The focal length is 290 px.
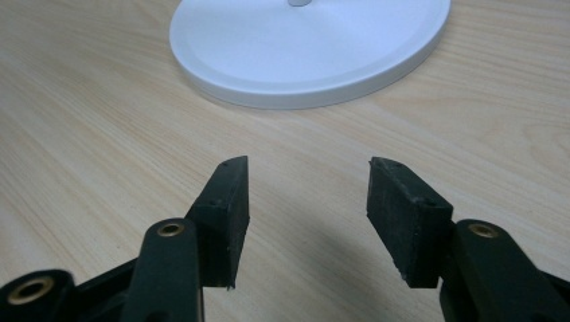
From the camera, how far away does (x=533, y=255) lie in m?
0.114

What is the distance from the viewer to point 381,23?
19.3 cm

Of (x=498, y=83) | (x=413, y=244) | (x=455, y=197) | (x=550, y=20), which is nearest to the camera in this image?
(x=413, y=244)

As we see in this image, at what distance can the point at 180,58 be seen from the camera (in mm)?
203

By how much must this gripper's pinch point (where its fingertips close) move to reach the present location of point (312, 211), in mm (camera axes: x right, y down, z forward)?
(4, 17, 26)

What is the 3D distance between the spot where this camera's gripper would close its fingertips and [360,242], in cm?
4.1

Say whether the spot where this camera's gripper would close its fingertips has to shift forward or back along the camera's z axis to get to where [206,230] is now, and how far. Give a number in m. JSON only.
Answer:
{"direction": "back", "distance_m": 0.042}

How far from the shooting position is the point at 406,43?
0.177 metres

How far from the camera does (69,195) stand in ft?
0.544

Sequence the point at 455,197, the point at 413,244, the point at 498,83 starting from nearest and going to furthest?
the point at 413,244 < the point at 455,197 < the point at 498,83

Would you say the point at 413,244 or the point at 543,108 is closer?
the point at 413,244

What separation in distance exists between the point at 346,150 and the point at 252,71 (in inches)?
3.17

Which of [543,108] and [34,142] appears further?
[34,142]

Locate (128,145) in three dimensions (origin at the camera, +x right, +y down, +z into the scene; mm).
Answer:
(-97, -9, 180)

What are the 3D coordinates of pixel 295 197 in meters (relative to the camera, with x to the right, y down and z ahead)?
(0.005, 0.018, 0.143)

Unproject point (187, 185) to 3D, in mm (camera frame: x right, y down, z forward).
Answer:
(-52, 14, 157)

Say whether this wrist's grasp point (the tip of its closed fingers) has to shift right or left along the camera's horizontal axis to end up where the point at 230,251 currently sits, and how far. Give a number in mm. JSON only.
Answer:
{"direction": "left", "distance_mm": 22}

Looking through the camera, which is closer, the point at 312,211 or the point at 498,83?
the point at 312,211

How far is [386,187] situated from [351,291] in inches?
2.20

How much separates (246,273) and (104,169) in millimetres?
111

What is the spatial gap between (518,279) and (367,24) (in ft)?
0.597

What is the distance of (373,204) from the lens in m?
0.093

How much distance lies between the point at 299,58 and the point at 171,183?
10.9 cm

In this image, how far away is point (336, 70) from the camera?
0.174 m

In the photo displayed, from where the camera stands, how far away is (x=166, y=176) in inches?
6.41

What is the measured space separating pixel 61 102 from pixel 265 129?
16.4 cm

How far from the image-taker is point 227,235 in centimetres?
7.1
